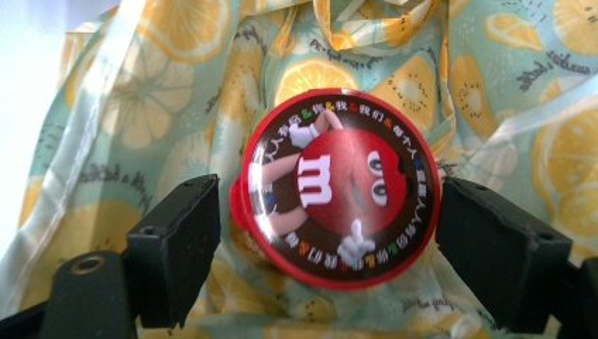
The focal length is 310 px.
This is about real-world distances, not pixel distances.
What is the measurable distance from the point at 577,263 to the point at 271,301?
10.6cm

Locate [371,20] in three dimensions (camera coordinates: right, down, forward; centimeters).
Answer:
(4.0, -8.2, 16.7)

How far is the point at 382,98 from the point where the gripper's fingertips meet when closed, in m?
0.079

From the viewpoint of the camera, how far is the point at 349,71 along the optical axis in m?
0.185

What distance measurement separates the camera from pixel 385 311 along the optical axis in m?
0.135

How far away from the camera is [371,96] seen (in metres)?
0.085

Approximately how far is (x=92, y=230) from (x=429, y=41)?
0.192 m

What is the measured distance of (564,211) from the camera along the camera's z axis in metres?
0.099

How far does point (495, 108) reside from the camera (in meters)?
0.125

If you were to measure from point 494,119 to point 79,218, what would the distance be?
157 mm

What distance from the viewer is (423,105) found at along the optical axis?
17.3 centimetres

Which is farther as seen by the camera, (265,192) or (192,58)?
(192,58)

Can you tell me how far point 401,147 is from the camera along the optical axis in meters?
0.083

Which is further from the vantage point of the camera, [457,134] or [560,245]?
[457,134]

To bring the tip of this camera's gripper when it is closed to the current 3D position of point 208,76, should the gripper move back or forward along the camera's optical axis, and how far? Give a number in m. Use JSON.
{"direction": "forward", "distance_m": 0.018}

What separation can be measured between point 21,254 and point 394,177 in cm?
10.0

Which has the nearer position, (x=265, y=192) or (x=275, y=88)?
(x=265, y=192)

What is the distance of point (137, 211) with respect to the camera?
0.114 meters

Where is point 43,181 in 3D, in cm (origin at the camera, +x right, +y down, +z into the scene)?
(-7.4, 0.4, 8.8)

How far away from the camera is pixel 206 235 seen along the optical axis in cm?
8.4

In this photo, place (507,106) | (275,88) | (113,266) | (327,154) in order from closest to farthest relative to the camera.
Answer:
(113,266), (327,154), (507,106), (275,88)

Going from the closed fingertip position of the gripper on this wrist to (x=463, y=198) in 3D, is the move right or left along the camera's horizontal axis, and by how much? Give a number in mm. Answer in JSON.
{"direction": "right", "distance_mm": 35}

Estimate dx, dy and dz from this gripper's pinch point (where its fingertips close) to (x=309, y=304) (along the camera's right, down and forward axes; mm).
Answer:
(-4, 48, 12)

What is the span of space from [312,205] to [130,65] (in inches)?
2.96

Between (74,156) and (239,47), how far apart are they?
0.301ft

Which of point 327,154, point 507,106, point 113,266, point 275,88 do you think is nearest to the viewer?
point 113,266

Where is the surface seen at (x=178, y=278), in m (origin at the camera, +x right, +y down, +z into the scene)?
(-0.027, 0.024, 0.068)
